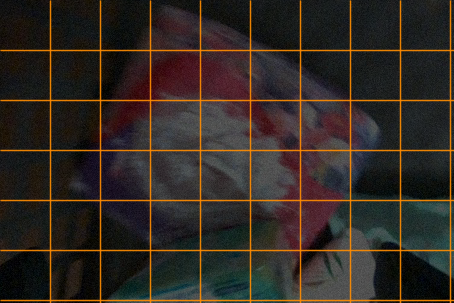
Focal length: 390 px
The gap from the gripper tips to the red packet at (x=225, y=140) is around 4 inches.
